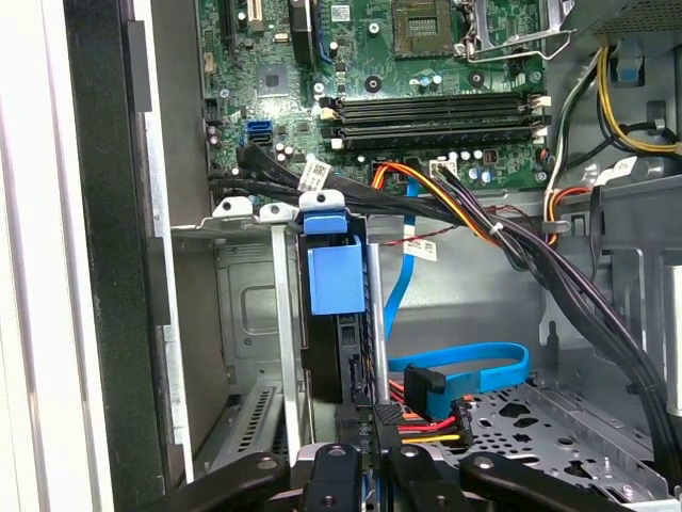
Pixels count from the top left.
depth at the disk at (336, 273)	16.4 cm
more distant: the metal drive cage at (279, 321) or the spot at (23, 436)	the spot at (23, 436)
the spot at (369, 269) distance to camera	17.6 cm
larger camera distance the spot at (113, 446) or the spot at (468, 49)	the spot at (468, 49)
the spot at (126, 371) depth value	14.6 cm
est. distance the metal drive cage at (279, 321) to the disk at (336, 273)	2.9 cm
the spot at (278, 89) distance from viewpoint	29.8 cm
